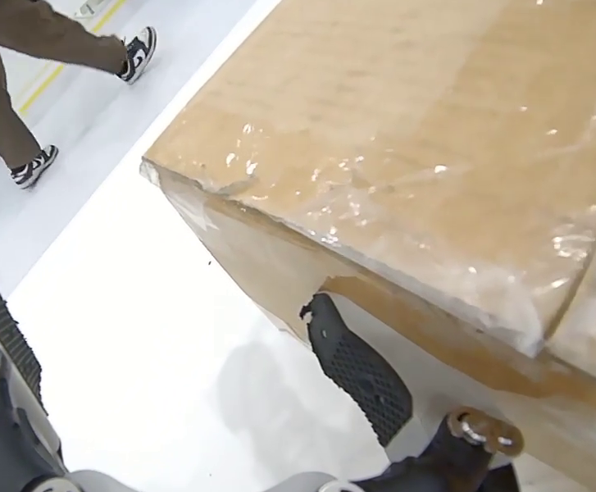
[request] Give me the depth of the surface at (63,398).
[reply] 27.9 centimeters.
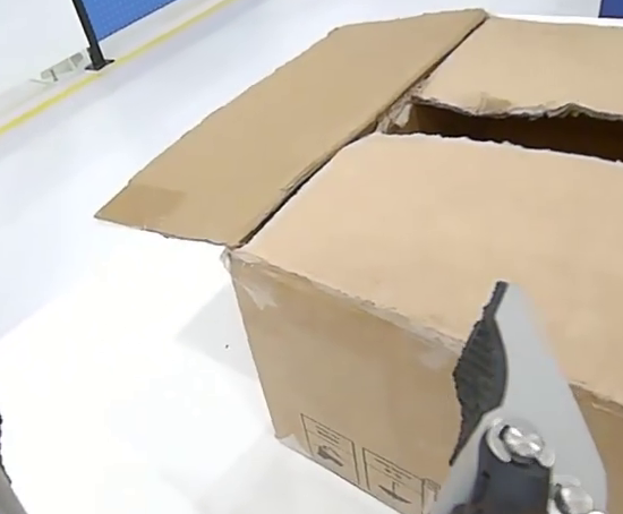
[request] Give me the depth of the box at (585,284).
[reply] 21.2 centimeters.
